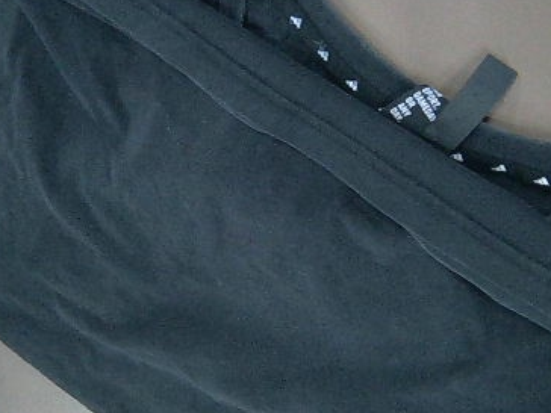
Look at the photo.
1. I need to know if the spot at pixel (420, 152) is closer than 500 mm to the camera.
Yes
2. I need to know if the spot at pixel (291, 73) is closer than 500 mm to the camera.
Yes
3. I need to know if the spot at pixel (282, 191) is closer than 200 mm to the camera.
No
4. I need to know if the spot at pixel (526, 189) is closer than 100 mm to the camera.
No
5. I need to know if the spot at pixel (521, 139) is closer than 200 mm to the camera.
No
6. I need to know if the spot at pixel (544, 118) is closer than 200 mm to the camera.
No
